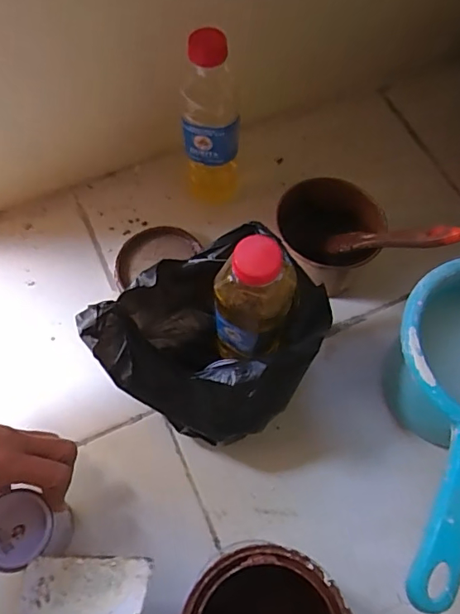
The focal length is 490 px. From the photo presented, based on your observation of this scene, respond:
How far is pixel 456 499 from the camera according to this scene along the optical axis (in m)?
0.310

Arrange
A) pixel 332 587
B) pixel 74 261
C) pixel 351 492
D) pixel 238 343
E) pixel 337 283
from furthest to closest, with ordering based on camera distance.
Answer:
pixel 74 261, pixel 337 283, pixel 351 492, pixel 238 343, pixel 332 587

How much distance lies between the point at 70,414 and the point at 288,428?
0.203 meters

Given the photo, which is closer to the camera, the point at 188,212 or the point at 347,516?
the point at 347,516

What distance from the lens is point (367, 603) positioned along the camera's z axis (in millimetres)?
394

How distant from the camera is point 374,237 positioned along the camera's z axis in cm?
44.3

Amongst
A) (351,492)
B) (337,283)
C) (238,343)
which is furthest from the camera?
(337,283)

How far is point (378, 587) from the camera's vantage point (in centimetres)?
39.9

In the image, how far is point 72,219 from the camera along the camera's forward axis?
1.797 ft

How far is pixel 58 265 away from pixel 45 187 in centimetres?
9.2

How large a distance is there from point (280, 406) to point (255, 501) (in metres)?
0.099

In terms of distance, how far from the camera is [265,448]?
44.5 centimetres

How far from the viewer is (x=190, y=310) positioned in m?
0.469

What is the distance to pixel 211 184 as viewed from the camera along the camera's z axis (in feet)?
1.781

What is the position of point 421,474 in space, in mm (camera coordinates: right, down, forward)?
(169, 148, 431)

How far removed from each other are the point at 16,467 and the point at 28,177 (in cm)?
31.7

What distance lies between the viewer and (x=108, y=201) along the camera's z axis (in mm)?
548

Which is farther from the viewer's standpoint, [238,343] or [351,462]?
[351,462]

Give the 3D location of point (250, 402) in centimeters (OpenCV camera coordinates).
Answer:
(1.6, 7.4, 38.0)

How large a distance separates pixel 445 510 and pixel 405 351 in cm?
10.8

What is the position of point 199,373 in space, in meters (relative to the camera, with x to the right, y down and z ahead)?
(-0.022, 0.048, 0.356)

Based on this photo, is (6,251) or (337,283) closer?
(337,283)

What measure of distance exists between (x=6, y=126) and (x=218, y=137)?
21.2 centimetres
